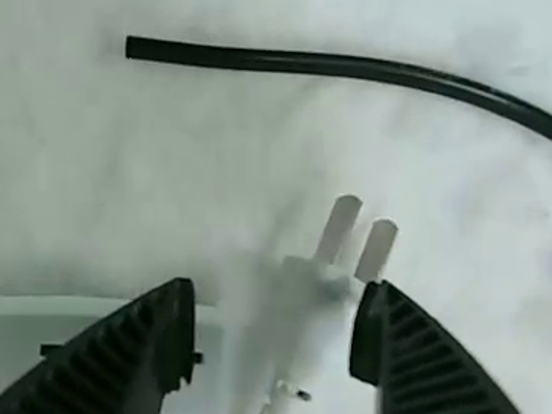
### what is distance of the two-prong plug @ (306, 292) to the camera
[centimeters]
About 15.2cm.

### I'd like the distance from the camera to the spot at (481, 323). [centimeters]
About 16.4cm from the camera.

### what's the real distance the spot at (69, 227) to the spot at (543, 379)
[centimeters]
The distance is about 11.4cm.

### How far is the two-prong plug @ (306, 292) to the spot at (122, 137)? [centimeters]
About 5.3cm apart.

